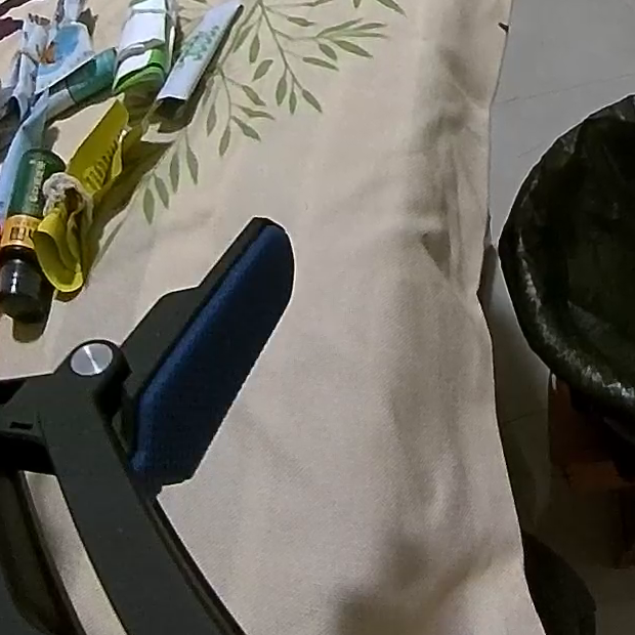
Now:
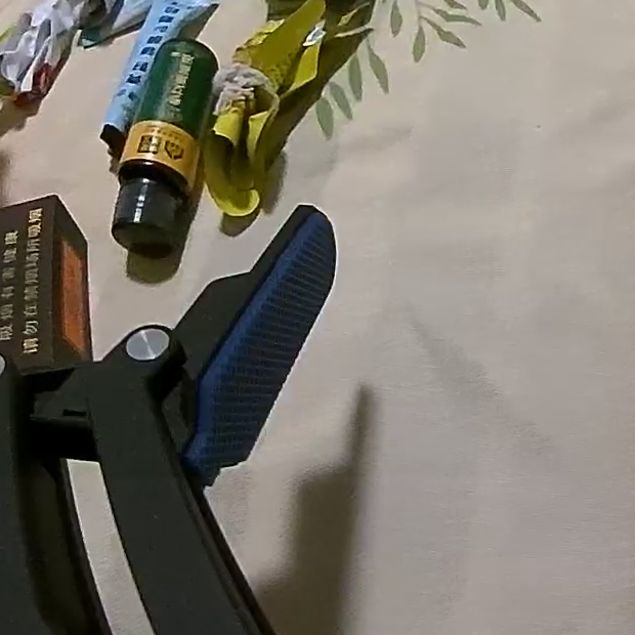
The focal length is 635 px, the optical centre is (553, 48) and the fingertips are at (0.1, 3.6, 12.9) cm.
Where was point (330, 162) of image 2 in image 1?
[150, 242]
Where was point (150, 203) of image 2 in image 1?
[22, 278]
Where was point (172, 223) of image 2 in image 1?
[39, 294]
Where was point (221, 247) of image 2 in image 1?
[69, 310]
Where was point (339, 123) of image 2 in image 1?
[159, 211]
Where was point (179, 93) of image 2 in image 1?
[38, 192]
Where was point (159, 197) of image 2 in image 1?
[28, 274]
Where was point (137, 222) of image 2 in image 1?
[15, 294]
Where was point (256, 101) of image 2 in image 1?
[70, 203]
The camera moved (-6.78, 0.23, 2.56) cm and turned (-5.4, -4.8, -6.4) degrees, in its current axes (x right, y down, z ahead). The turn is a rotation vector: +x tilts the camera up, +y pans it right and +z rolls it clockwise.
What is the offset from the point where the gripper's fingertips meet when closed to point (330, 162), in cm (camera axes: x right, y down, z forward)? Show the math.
Match in image 1: (150, 242)
Lens distortion: too large to triangulate
Depth by eye ≈ 17.6 cm
Right of the camera ≈ -6.6 cm
Down from the camera ≈ 3.3 cm
From the fingertips = (right, down, depth) − fingertips = (-6.6, 3.3, 17.6) − (0.1, 3.6, 12.9) = (-6.7, -0.3, 4.7) cm
Would the fingertips close on that exact spot? no
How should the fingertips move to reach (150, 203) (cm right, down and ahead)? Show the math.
Match in image 1: (22, 278)
Lens distortion: too large to triangulate
Depth by eye ≈ 14.2 cm
Right of the camera ≈ -10.9 cm
Down from the camera ≈ 4.2 cm
From the fingertips = (right, down, depth) − fingertips = (-10.9, 4.2, 14.2) − (0.1, 3.6, 12.9) = (-11.0, 0.6, 1.3) cm
Would the fingertips close on that exact spot? no
